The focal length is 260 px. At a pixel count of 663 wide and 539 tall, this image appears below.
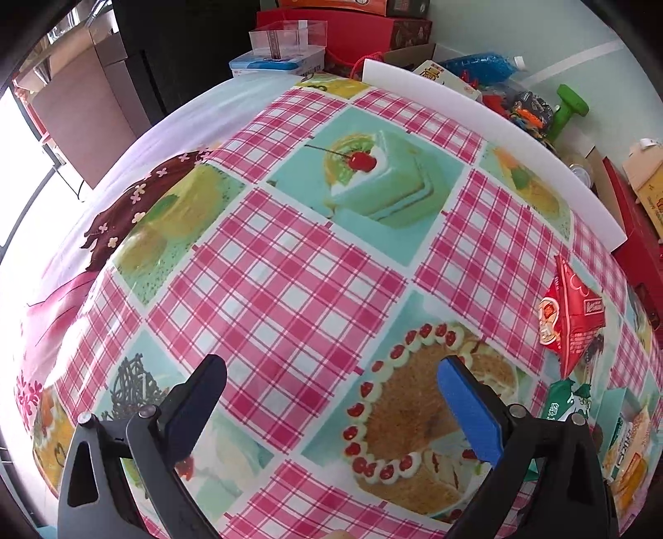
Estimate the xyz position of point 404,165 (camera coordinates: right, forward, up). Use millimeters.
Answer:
(57, 174, 92)

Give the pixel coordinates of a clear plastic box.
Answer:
(286,37)

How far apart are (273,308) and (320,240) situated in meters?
0.051

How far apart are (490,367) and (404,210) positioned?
11.9 cm

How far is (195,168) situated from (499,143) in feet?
1.007

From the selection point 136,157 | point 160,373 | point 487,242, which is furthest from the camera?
point 136,157

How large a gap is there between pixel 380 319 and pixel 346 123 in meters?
0.165

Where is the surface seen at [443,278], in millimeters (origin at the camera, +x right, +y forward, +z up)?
(71, 150, 4)

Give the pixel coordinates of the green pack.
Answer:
(565, 400)

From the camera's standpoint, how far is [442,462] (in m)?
0.110

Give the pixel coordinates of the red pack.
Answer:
(570, 314)

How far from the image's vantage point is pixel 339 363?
0.130 metres

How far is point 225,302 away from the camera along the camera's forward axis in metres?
0.141

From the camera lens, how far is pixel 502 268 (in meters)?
0.153

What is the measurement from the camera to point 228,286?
0.144 meters

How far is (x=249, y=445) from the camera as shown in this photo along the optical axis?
11.3 cm

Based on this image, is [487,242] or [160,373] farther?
[487,242]

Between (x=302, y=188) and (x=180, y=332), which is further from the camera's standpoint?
(x=302, y=188)

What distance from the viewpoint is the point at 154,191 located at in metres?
0.171

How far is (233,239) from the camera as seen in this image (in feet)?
0.510
